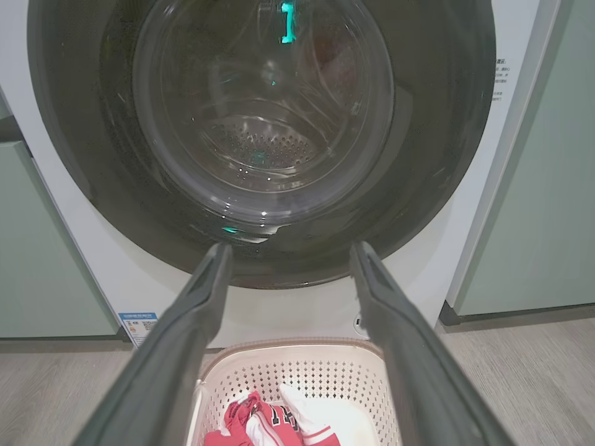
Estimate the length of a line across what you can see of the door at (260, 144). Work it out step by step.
Real size ≈ 48.0 cm
Opposite edges: (53, 144), (478, 144)
Size in pixels = 478 − 53 = 425 px
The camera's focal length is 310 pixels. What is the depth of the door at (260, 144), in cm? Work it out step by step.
Distance = focal length × real size ÷ size in pixels = 310 × 48.0 ÷ 425 = 35.0 cm
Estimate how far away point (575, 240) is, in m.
0.504
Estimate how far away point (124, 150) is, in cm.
37.0
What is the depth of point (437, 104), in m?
0.327
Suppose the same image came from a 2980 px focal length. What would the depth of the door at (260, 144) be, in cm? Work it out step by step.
Distance = focal length × real size ÷ size in pixels = 2980 × 48.0 ÷ 425 = 336.6 cm
